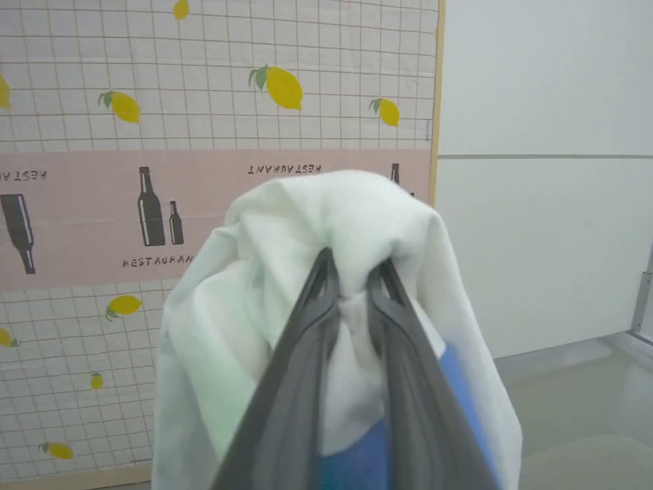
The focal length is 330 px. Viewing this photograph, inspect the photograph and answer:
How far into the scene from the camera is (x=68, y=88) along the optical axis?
2.158ft

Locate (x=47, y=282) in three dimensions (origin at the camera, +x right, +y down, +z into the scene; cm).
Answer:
(-62.7, 8.3, 75.7)

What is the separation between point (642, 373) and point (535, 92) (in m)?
1.242

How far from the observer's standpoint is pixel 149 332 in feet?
2.748

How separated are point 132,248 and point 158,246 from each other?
0.177 ft

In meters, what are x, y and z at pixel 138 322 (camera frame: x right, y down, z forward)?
(-0.457, 0.187, 0.826)

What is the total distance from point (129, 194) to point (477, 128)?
0.997m

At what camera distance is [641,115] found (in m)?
1.158

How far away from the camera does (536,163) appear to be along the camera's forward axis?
3.645ft

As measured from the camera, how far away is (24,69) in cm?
63.2

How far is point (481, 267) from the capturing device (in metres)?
1.179

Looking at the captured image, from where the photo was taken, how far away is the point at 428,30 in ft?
2.576

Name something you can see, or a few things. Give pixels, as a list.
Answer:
- garment [261,272]

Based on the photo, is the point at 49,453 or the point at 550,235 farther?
the point at 550,235

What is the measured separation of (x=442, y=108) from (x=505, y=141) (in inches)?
10.48

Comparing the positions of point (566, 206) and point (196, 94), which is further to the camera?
point (566, 206)

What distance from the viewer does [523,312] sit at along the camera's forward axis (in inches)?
50.52

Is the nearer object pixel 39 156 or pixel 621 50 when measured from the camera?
pixel 39 156
